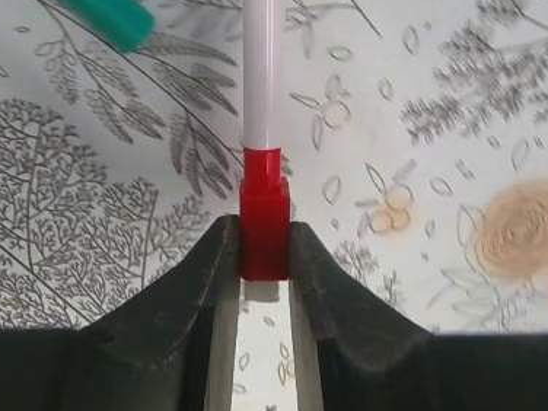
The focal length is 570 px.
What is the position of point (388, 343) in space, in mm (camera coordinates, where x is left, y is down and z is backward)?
(-15, 17, -74)

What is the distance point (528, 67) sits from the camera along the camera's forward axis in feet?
0.551

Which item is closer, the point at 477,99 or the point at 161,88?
the point at 161,88

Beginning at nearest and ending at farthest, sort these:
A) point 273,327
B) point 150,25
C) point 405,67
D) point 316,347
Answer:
1. point 316,347
2. point 150,25
3. point 405,67
4. point 273,327

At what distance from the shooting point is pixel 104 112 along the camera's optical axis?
0.149 meters

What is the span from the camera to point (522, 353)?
3.4cm

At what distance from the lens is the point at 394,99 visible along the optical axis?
6.47 inches

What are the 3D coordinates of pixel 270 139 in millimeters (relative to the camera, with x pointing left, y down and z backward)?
(1, -16, -133)

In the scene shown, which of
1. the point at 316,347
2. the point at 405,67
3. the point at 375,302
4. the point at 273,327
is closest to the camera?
the point at 316,347

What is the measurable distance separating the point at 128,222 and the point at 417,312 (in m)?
0.106

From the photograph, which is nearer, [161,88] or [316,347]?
[316,347]

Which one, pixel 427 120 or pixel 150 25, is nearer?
pixel 150 25

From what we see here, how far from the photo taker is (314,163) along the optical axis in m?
0.169

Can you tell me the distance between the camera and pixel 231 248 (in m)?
0.123

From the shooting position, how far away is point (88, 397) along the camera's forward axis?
37 mm

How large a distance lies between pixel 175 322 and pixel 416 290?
13.4 centimetres

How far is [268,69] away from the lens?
12.7 cm

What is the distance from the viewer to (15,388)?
3.2 centimetres

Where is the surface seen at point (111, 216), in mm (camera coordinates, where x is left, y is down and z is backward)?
(47, 3, -164)

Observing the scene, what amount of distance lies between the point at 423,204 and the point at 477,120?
3.1cm

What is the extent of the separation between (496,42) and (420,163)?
0.041 m

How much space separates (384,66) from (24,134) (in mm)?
99

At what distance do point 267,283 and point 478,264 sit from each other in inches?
3.60
